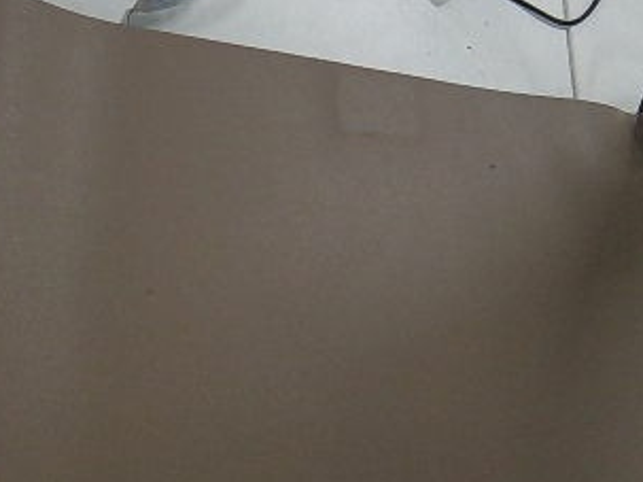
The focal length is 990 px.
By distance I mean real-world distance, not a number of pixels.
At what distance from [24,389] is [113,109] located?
0.119 m

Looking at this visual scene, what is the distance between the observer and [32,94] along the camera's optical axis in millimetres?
391

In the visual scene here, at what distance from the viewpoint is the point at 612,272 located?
465 mm

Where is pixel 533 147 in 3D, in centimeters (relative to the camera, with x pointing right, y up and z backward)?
(10.1, 4.5, -47.1)

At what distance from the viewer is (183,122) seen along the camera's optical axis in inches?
16.17

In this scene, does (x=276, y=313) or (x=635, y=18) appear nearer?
(x=276, y=313)

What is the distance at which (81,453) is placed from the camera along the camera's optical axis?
0.355m

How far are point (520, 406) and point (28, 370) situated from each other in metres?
0.205

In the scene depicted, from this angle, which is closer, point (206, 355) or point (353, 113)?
point (206, 355)

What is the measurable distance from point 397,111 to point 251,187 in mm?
83

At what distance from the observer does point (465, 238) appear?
1.451 ft

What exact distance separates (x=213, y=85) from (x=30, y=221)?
0.323 ft

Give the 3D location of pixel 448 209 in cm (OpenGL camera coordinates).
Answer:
(5.7, 1.4, -44.4)

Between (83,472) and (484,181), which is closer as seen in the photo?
(83,472)

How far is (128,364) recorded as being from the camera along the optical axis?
37.1 centimetres

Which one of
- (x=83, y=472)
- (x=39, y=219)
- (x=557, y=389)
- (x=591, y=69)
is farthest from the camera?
(x=591, y=69)

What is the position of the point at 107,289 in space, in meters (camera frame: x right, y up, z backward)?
(-0.082, -0.019, -0.377)

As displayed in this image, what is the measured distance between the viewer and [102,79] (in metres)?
0.404

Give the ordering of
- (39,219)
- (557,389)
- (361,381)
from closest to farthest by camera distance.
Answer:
1. (39,219)
2. (361,381)
3. (557,389)

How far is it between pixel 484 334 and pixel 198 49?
0.573 feet

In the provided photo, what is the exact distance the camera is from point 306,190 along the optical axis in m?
0.422

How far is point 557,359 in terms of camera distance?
439mm

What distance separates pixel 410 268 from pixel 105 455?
0.151 metres
